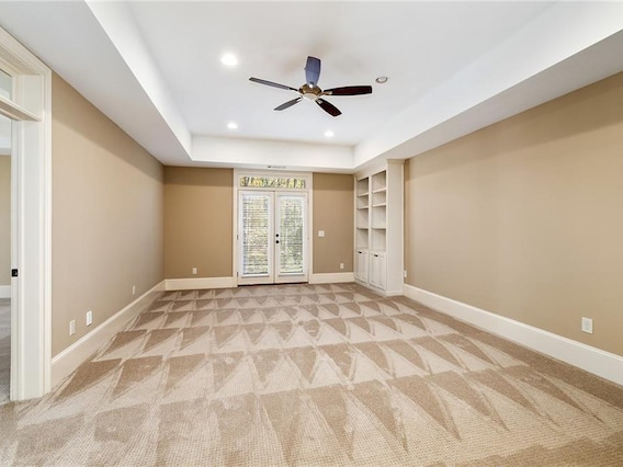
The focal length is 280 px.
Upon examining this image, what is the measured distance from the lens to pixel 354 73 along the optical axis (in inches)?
124

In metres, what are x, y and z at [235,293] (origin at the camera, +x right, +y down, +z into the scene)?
(-1.50, 1.18, 5.55)

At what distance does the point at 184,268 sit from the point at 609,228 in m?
6.36

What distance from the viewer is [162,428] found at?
1801 mm

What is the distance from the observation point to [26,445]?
1646 mm

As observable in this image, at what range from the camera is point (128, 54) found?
86.5 inches

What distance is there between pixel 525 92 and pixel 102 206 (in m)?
4.51

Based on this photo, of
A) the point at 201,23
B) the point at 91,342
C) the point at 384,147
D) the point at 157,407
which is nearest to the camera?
the point at 157,407

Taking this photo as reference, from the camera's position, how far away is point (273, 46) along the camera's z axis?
2672mm

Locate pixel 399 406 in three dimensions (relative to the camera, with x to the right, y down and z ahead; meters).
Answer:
(0.63, 1.24, 2.00)

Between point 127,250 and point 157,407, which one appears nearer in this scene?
point 157,407

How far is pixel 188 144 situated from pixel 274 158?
1595 millimetres

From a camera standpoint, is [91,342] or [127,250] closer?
[91,342]

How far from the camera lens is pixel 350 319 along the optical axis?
3.91m

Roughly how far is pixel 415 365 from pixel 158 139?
4.33 metres

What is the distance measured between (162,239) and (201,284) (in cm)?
120

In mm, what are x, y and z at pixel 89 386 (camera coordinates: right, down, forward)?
(-1782, 1228, 2282)

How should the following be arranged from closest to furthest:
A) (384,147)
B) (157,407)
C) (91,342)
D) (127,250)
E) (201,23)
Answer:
(157,407)
(201,23)
(91,342)
(127,250)
(384,147)

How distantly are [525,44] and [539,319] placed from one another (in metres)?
2.63

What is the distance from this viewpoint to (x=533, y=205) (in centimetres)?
297

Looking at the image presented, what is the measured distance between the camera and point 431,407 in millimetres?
1983

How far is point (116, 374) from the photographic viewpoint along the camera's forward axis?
2.47 m

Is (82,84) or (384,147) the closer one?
(82,84)
